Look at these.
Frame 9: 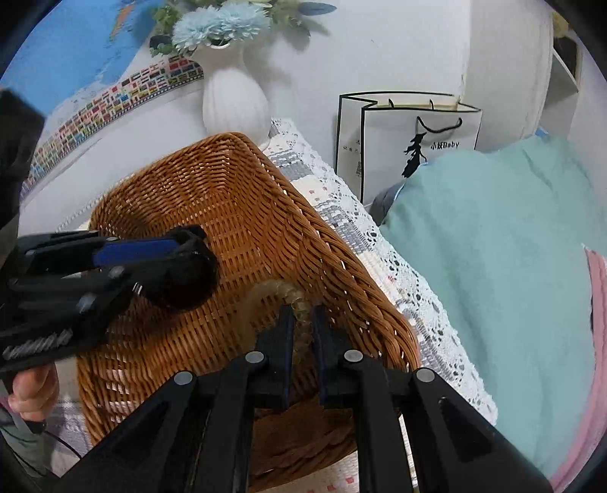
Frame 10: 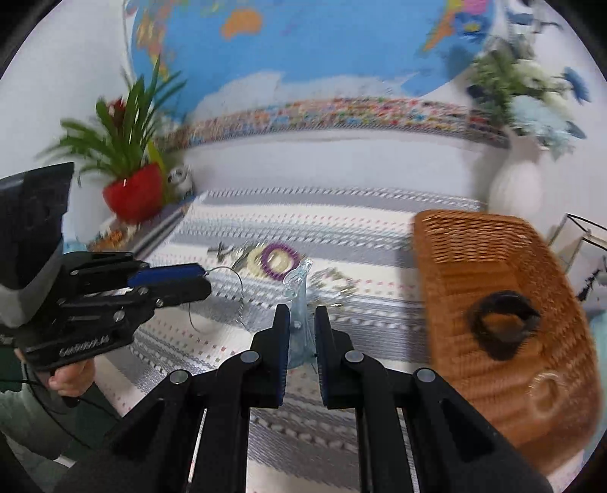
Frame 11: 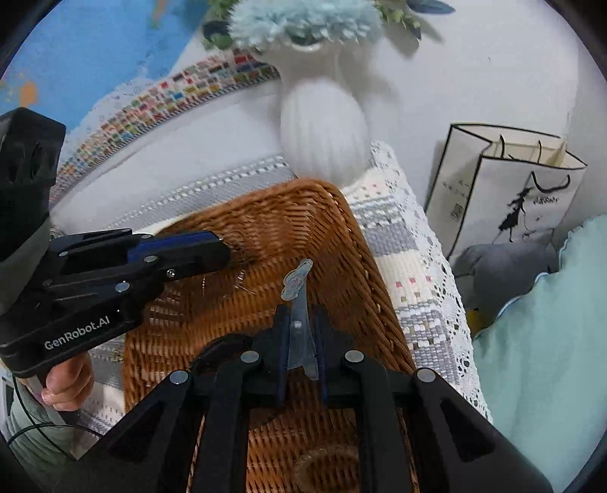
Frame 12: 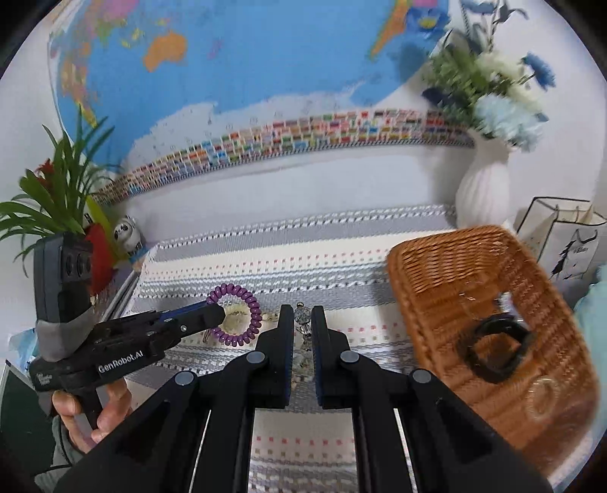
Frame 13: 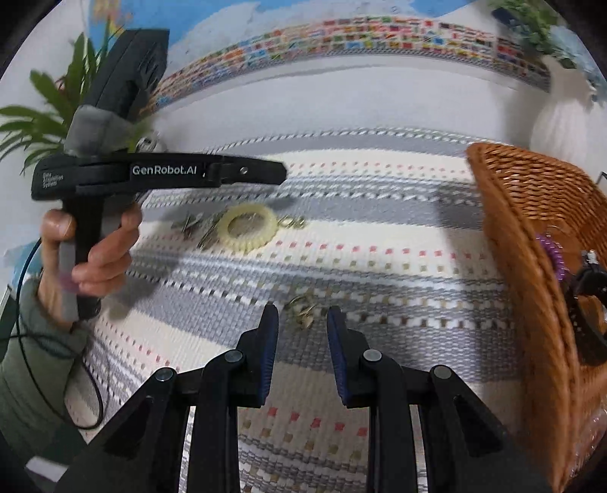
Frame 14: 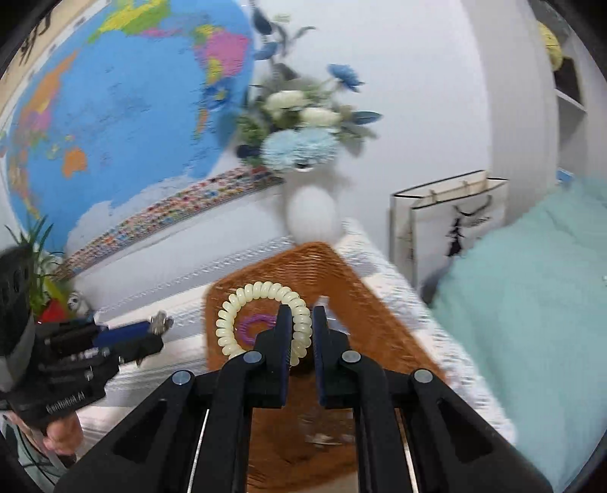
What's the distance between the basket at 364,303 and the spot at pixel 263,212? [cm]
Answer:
It's about 30.4cm.
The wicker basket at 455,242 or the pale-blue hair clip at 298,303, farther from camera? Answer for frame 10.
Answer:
The wicker basket is more distant.
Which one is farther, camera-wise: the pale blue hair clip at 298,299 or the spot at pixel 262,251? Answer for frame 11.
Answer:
The spot at pixel 262,251 is further.
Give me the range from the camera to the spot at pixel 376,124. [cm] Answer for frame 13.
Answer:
Around 29.4cm.
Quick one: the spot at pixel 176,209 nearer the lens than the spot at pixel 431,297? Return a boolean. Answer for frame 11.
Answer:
false
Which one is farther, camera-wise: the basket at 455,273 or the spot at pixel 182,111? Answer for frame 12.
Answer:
The spot at pixel 182,111, it's more distant.
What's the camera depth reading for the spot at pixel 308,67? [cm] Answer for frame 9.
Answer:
30.7cm or so.
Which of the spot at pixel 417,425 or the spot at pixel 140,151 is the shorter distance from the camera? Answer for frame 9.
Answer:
The nearer one is the spot at pixel 417,425.
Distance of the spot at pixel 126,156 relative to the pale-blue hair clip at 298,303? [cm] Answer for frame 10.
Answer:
About 49.3cm, straight-line.
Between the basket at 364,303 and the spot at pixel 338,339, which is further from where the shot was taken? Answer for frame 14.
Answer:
The basket at 364,303 is the farther one.
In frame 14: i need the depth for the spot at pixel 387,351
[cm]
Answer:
Looks like 20.5cm.
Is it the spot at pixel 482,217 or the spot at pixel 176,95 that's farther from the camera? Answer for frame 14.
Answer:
It's the spot at pixel 482,217.
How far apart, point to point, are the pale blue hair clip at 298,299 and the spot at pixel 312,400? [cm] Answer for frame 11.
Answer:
roughly 7.6cm
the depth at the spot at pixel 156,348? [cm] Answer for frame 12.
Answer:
Around 11.7cm.
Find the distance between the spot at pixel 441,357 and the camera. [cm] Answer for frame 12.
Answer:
About 18.2cm from the camera.
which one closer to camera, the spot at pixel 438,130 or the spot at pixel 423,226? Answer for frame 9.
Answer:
The spot at pixel 423,226 is in front.
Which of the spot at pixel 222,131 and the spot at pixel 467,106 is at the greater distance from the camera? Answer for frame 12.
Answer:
The spot at pixel 222,131 is deeper.
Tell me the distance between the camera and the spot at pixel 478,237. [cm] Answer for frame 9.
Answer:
The depth is 16.4cm.
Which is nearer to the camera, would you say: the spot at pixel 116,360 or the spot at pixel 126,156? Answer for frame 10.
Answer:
The spot at pixel 116,360, I think.
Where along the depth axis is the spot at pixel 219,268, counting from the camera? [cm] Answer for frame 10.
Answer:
33.2cm.
